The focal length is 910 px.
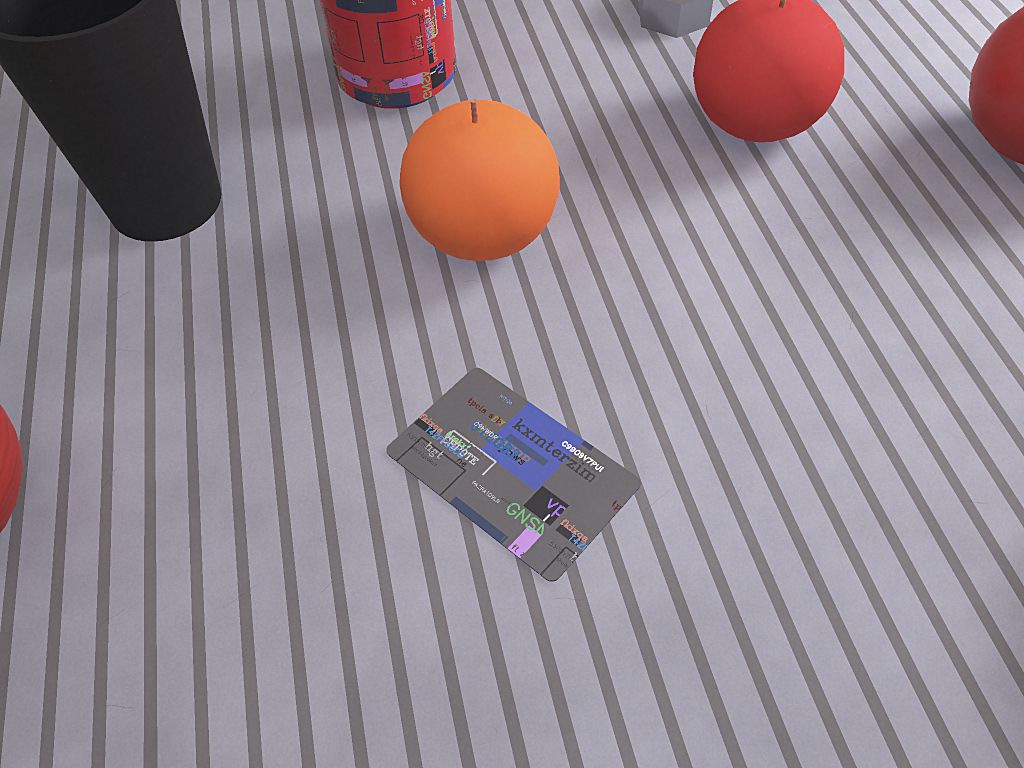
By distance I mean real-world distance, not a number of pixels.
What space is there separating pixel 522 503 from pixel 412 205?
13.5 cm

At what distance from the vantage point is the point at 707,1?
1.640 feet

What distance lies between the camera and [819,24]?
1.343ft

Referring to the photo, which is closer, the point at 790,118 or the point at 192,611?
the point at 192,611

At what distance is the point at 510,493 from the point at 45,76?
23.5cm

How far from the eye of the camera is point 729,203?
0.430 metres

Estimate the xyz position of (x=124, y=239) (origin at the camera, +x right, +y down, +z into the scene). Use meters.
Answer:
(-0.183, -0.068, 0.428)

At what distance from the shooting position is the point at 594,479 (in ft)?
1.128

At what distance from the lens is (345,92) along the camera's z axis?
479 mm

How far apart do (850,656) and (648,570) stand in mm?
72

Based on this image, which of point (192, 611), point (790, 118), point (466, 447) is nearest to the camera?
point (192, 611)

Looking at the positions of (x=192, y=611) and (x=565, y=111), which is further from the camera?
(x=565, y=111)

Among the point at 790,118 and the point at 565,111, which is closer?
the point at 790,118

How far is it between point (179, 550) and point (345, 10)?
0.261m

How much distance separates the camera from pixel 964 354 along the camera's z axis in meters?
0.374

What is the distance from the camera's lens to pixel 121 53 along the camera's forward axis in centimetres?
34.4

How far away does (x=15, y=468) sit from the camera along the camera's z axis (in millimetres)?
318

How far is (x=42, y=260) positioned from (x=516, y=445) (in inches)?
9.60

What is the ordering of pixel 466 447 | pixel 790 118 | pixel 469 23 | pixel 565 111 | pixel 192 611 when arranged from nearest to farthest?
pixel 192 611 → pixel 466 447 → pixel 790 118 → pixel 565 111 → pixel 469 23

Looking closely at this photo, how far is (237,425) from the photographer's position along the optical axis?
364mm

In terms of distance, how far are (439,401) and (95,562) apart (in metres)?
0.140

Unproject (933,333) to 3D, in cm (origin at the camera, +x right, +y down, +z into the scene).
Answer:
(17.7, -2.1, 38.1)

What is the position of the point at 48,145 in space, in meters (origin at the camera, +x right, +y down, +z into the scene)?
(-0.240, -0.123, 0.471)
